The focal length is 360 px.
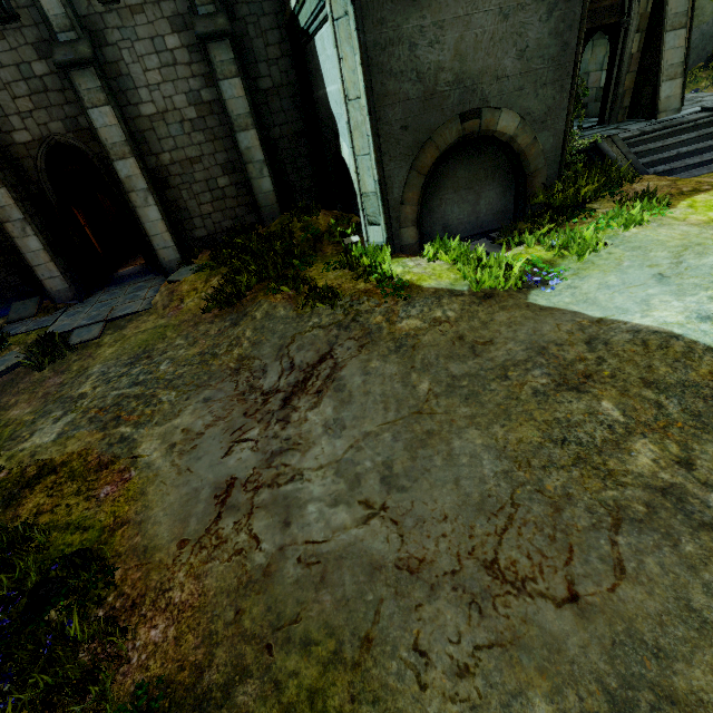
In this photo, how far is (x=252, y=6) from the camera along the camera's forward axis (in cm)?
909

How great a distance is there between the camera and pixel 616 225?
22.2ft

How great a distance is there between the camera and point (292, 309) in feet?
22.9

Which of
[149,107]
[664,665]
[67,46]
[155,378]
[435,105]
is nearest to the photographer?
[664,665]

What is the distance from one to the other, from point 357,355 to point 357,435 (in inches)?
64.7

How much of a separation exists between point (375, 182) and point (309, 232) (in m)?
2.58

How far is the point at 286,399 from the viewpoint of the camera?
5234 millimetres

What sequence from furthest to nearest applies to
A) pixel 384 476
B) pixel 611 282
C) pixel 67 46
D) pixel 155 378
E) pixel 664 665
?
pixel 67 46 → pixel 155 378 → pixel 611 282 → pixel 384 476 → pixel 664 665

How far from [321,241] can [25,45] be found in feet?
27.2

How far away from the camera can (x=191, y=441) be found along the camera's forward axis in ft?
16.0

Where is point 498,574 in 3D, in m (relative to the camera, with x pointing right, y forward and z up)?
(1.17, 2.94, -1.79)

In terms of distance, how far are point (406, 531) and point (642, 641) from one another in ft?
5.85

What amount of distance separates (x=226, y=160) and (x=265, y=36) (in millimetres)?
3242

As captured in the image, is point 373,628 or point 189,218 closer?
point 373,628

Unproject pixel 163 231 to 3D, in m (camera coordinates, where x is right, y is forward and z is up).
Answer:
(-5.55, 10.24, 3.60)

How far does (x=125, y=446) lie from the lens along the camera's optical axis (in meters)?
5.07

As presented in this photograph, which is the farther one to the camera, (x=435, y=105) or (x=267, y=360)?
(x=435, y=105)

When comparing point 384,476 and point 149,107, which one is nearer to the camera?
point 384,476

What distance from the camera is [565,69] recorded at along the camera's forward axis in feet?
23.2

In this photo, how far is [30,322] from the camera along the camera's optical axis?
9.84m

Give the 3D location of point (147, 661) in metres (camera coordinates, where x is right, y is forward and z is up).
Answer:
(-1.70, 2.90, -2.48)

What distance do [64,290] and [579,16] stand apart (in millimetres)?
13860

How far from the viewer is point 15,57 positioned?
8508 mm
